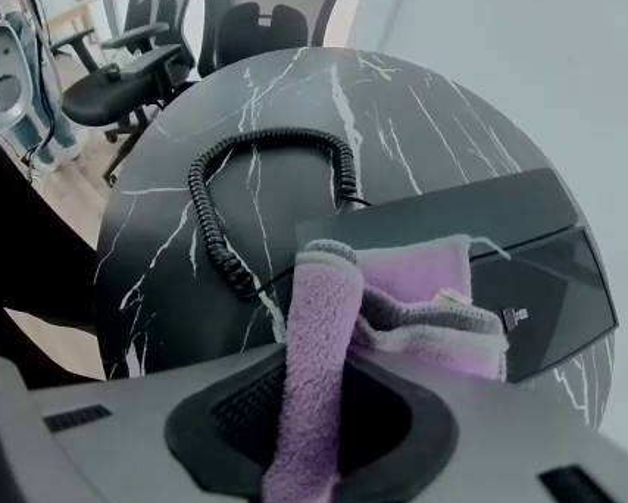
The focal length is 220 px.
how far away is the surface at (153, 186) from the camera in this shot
6.3 in
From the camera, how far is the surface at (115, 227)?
5.6 in
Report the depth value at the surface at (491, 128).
12.7 in
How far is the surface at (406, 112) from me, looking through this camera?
10.7 in
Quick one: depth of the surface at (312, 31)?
22.0 in
